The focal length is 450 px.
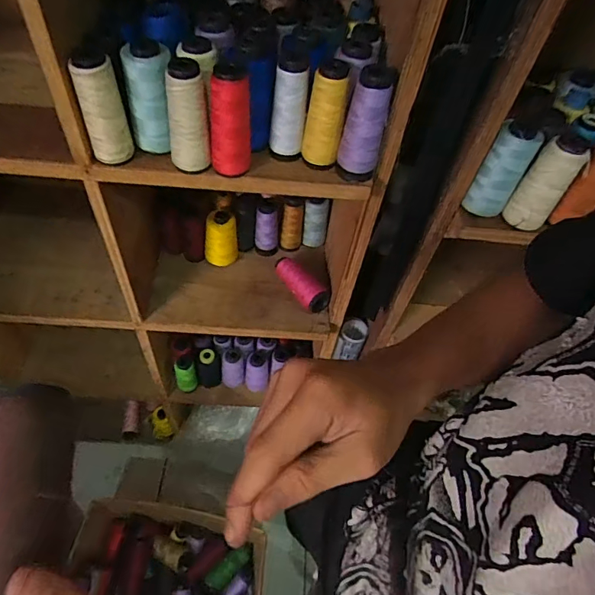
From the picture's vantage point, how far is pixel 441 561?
0.881ft

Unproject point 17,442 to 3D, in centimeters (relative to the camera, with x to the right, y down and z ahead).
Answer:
(-12.6, 6.5, 19.6)

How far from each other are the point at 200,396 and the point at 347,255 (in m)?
0.53

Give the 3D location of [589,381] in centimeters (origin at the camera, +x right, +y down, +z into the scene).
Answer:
(13.4, 3.9, 21.2)

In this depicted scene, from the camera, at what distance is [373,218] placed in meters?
0.59

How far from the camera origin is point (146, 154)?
0.50 meters

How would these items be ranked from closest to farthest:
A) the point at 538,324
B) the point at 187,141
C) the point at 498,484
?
the point at 498,484
the point at 538,324
the point at 187,141

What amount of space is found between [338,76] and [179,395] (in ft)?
2.53

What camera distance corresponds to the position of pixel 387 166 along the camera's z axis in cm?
52.9

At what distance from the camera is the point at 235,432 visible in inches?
42.62

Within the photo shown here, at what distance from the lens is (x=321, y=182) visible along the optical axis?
514 mm

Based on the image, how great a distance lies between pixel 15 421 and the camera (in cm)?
19.9

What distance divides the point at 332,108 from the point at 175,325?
453 millimetres

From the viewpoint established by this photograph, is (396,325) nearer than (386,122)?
No

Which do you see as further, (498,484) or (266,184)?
(266,184)

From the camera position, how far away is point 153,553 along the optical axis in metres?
0.94

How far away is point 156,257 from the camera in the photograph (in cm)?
79.1

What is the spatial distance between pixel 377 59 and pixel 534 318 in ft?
0.99

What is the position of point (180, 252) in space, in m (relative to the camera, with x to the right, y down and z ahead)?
(-0.217, -0.083, 0.816)

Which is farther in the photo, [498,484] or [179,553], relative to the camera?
[179,553]

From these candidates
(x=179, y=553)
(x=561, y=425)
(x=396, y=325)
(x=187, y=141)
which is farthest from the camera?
(x=179, y=553)

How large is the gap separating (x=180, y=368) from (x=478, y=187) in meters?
0.67

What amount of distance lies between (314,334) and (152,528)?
57.6cm
